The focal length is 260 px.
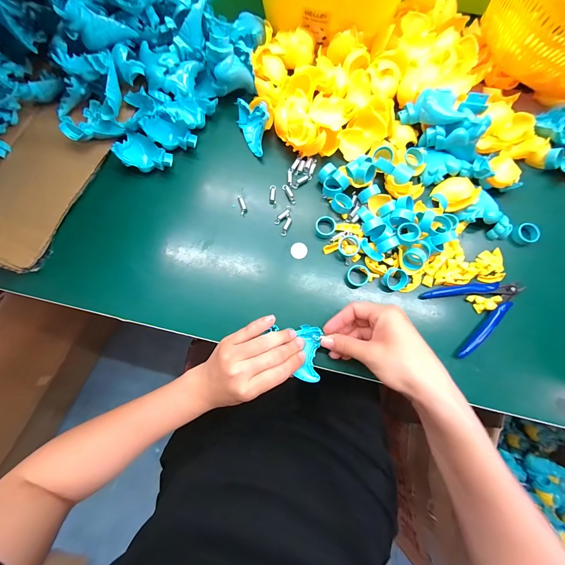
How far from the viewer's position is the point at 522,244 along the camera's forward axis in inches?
12.84

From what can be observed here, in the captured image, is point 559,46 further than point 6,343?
No

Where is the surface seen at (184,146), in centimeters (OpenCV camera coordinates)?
(-12.8, -17.8, 34.6)

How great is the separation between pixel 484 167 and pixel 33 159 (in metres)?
0.578

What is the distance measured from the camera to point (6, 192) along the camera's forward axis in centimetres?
34.3

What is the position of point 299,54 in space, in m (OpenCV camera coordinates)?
(0.024, -0.315, 0.366)

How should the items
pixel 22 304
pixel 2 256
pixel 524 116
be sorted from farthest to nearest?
pixel 22 304 > pixel 524 116 > pixel 2 256

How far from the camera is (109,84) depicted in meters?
0.334

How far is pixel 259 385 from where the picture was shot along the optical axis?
263mm

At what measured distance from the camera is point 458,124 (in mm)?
321

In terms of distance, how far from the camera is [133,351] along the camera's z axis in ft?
3.288

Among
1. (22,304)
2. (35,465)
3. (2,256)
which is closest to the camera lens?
(35,465)

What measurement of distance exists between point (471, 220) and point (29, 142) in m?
0.588

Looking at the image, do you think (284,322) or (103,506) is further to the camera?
(103,506)

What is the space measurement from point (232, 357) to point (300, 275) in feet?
0.415

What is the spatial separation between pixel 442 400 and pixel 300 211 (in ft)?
0.828

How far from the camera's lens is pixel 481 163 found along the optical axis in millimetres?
325

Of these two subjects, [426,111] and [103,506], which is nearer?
[426,111]

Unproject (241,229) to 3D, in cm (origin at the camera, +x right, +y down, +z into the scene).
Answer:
(-5.2, -6.8, 33.9)

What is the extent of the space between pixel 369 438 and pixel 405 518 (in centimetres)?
40.5

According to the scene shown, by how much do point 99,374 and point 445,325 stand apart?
1.087 meters

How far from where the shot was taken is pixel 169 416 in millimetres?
307

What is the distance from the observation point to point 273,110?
341 millimetres
